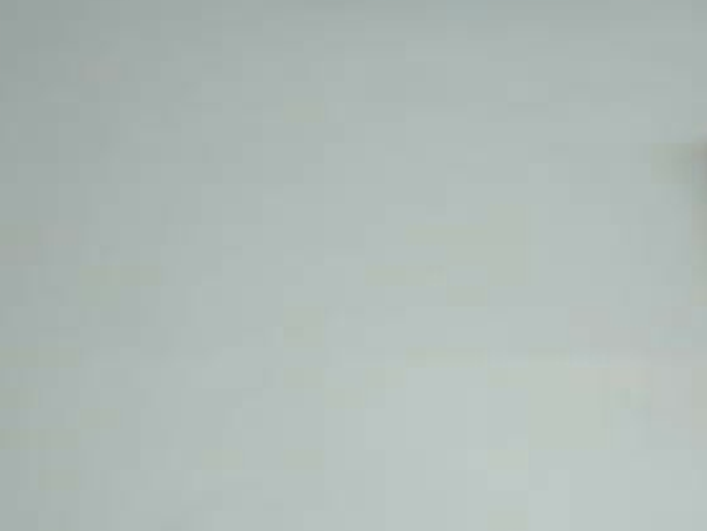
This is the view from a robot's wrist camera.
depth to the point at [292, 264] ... 37.8 cm
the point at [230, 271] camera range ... 37.5 cm
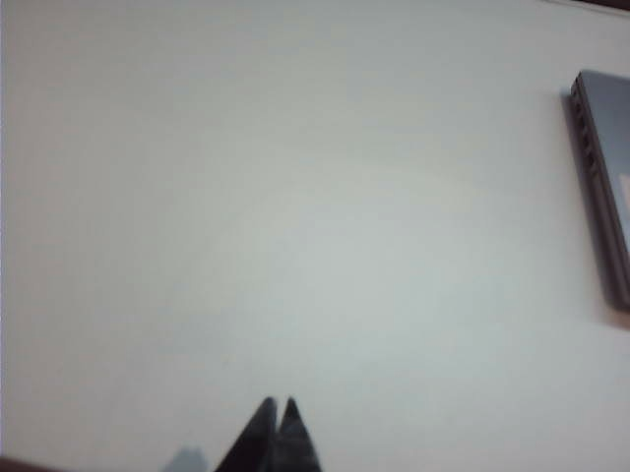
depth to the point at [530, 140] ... 34.8 cm
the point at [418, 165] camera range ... 31.7 cm
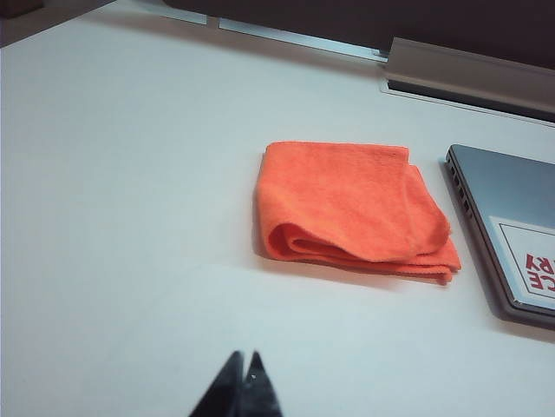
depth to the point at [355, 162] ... 37.7 cm
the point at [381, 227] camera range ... 31.7 cm
